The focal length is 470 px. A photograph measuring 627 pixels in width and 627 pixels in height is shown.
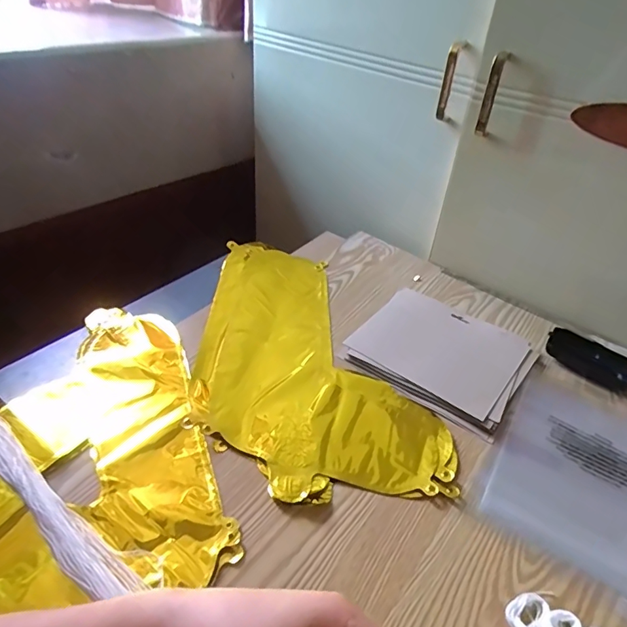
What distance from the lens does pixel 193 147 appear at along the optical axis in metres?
1.099

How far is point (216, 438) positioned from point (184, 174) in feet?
2.704

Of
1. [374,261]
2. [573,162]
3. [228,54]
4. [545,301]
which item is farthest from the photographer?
[228,54]

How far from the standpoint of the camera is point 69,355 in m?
0.590

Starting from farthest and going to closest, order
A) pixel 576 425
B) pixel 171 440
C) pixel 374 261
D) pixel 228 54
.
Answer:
pixel 228 54 > pixel 374 261 > pixel 576 425 > pixel 171 440

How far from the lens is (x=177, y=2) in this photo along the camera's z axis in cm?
119.7

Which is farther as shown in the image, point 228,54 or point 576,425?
point 228,54

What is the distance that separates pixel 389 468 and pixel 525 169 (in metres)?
0.460

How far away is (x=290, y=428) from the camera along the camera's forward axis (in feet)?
1.666

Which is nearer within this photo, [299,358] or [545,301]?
[299,358]

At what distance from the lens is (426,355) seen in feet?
1.988

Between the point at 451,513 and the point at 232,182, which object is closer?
the point at 451,513

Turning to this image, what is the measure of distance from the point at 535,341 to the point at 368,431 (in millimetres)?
302

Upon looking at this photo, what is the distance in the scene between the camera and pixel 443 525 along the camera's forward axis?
43.7 centimetres

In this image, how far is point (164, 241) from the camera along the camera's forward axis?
1049mm

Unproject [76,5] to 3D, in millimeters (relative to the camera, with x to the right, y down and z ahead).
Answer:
(-735, -954, 1451)

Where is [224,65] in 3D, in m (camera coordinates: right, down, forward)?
(-0.202, -0.566, 1.068)

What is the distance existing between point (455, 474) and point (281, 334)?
27.9cm

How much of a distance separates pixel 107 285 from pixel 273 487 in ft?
2.391

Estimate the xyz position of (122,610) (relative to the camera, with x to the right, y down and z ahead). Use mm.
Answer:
(-95, 147, 232)

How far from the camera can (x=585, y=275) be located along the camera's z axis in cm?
67.5

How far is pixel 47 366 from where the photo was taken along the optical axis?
0.582 meters

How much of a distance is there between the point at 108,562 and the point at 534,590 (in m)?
0.356
